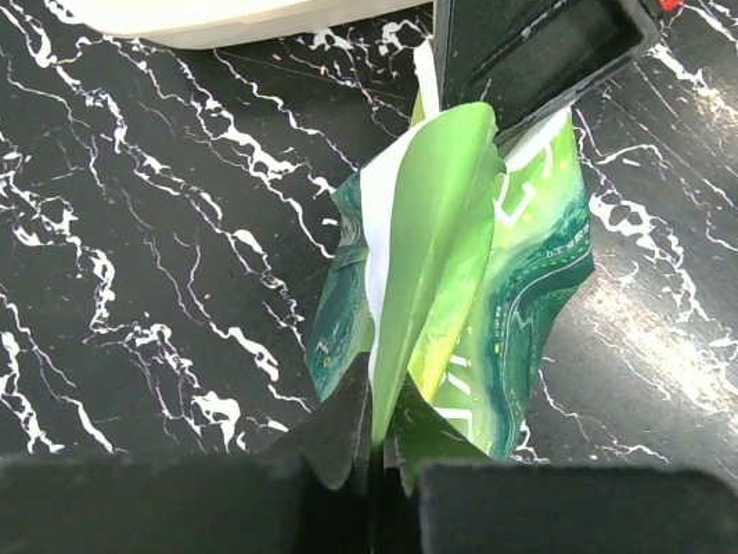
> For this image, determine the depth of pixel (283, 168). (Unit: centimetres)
40.6
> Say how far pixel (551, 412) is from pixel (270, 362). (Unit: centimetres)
20.3
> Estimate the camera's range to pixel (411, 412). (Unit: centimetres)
10.0
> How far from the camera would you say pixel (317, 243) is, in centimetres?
39.8
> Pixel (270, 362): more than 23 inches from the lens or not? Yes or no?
No.
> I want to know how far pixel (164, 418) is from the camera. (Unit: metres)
0.418
